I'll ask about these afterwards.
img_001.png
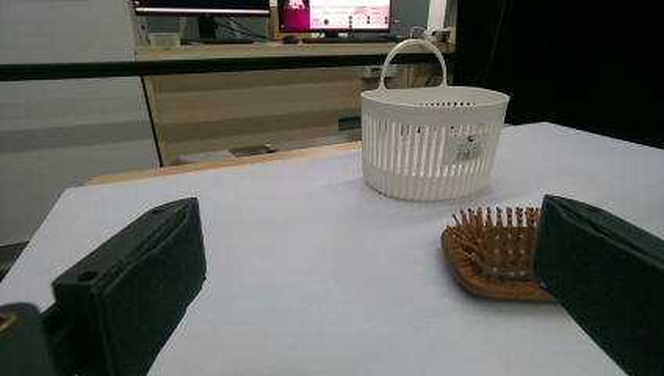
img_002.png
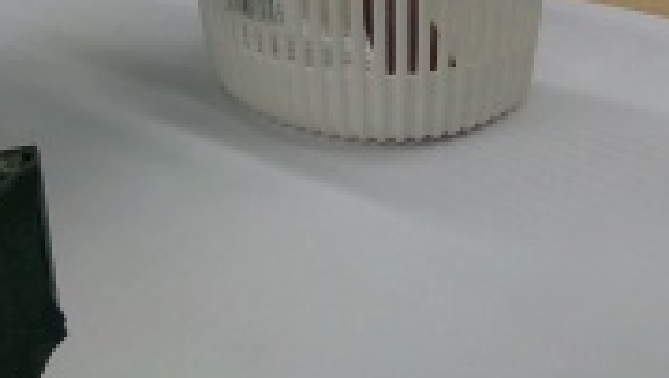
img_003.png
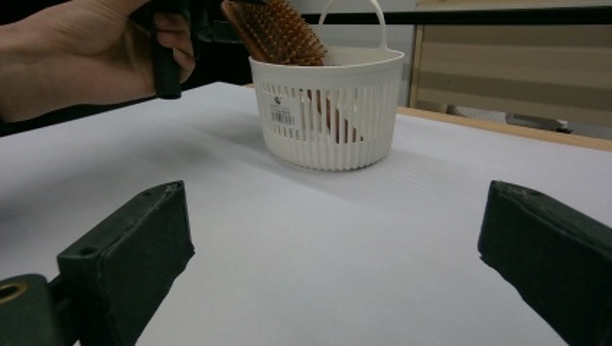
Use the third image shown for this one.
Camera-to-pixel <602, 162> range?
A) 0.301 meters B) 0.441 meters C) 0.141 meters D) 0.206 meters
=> A)
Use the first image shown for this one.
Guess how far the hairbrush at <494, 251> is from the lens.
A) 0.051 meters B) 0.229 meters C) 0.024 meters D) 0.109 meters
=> B)
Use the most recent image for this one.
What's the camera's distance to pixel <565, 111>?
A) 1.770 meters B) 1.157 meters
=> B)
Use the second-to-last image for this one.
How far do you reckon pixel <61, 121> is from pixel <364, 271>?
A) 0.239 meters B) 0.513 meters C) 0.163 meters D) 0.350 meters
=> C)
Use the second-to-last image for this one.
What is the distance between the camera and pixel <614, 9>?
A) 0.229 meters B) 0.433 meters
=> B)
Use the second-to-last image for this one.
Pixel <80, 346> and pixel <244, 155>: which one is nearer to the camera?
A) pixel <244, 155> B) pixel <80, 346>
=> B)
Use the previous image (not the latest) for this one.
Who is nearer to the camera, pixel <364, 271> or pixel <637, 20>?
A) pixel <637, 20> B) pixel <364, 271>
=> B)
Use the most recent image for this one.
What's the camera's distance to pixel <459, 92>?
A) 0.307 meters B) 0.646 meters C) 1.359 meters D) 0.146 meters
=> C)
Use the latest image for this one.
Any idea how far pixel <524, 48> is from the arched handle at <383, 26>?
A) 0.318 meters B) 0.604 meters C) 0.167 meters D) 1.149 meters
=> D)
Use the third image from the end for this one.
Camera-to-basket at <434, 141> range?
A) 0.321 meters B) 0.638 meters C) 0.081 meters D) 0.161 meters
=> A)
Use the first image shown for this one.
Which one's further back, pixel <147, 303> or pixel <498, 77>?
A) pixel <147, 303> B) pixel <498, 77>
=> B)
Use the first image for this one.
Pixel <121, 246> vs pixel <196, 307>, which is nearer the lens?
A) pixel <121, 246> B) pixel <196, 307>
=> A)
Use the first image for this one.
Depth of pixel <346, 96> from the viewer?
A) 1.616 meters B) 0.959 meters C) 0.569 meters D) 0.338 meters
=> A)
